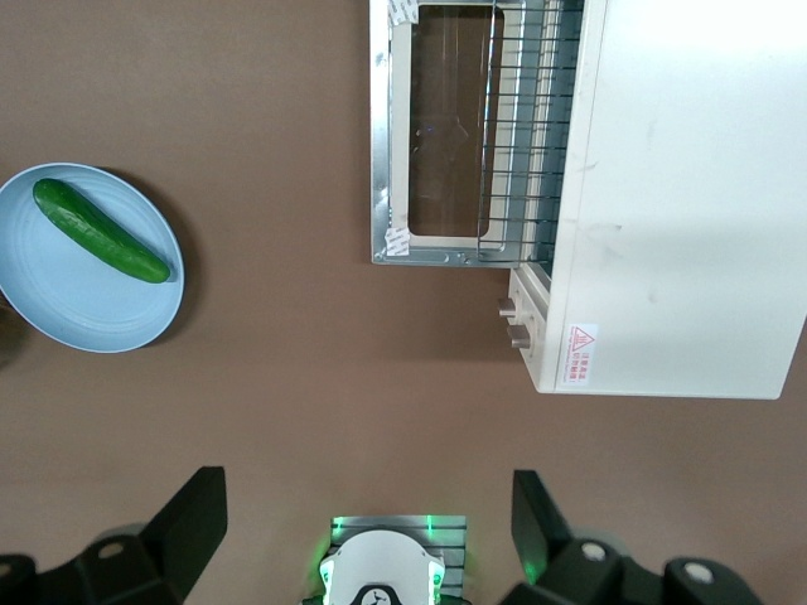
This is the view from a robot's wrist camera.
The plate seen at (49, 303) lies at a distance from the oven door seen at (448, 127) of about 52.4 cm.
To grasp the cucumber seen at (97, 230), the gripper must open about 4.2 cm.
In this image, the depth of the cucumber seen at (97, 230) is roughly 52.9 cm.
